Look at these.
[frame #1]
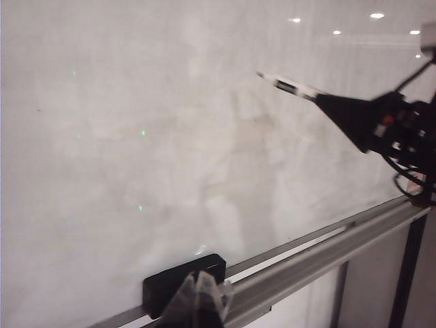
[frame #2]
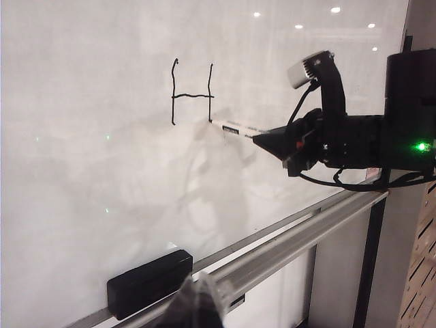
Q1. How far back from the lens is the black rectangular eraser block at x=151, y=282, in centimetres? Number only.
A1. 42.6

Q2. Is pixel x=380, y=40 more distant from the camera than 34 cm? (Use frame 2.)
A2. yes

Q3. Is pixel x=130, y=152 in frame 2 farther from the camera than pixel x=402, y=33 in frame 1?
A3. no

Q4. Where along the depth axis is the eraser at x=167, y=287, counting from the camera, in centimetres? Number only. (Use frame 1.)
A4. 41.4

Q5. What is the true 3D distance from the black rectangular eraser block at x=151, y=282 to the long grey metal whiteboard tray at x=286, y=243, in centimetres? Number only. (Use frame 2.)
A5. 34.1

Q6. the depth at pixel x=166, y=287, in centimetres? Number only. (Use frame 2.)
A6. 44.9

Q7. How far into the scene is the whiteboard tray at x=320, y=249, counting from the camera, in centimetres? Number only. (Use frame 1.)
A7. 67.3

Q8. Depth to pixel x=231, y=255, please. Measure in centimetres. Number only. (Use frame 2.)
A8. 58.6

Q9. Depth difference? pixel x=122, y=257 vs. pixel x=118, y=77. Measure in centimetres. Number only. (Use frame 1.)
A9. 6.2

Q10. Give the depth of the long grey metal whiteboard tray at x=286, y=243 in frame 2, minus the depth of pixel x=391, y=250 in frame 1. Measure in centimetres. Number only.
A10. -55.4

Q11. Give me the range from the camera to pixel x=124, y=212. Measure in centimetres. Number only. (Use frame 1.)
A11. 37.3

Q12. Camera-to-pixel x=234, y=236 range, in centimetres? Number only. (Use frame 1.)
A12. 51.1

